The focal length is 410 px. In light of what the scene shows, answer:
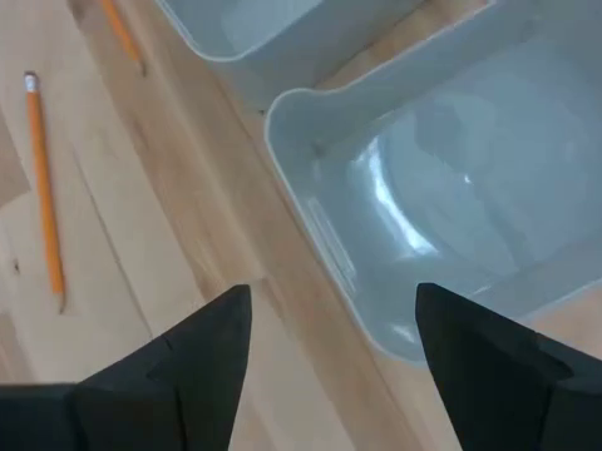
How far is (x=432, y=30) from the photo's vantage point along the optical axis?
269 mm

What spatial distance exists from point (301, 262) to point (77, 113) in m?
0.208

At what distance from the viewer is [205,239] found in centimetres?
27.4

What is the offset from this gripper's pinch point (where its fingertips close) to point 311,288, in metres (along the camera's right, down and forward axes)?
(-0.002, 0.020, 0.147)

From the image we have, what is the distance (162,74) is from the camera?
299mm

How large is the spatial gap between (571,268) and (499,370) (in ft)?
0.554

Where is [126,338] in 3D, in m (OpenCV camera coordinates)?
(-0.119, 0.077, 0.273)

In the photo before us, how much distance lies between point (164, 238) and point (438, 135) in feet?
0.629

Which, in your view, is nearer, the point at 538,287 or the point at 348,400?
the point at 538,287

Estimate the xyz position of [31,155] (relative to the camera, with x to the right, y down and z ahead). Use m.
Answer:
(-0.207, -0.054, 0.308)

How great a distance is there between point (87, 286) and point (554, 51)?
1.100 feet

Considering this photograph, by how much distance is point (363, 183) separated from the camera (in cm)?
25.8

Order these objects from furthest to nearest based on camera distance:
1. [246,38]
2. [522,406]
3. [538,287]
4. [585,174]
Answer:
[246,38] → [585,174] → [538,287] → [522,406]

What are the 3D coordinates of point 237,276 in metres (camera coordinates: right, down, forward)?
(-0.041, 0.033, 0.266)

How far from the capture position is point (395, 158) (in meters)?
0.257

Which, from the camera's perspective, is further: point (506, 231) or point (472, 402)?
point (506, 231)

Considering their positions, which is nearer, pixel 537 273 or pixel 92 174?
pixel 537 273

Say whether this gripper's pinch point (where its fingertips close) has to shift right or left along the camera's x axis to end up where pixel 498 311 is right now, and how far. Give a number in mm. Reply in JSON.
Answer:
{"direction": "right", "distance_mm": 91}

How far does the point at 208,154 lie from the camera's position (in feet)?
0.927

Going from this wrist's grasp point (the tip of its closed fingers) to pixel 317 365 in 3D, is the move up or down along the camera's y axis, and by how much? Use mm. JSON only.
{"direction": "down", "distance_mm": 66}

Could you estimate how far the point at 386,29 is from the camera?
0.881 ft

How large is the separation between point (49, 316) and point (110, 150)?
0.126 meters

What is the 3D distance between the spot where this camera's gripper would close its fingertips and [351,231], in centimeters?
14.9

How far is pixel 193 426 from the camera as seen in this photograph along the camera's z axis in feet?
0.214

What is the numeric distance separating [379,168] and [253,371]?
15.0 cm

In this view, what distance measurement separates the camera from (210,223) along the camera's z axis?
27.5 centimetres

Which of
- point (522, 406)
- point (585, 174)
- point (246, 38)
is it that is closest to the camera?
point (522, 406)
